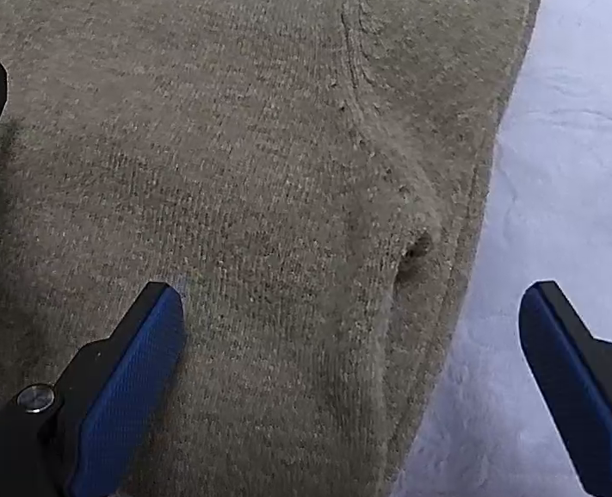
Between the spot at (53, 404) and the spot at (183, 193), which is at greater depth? The spot at (183, 193).
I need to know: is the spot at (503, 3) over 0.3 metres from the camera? No.
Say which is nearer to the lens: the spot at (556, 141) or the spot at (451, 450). The spot at (451, 450).
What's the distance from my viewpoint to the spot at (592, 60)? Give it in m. Approx. 0.19 metres.
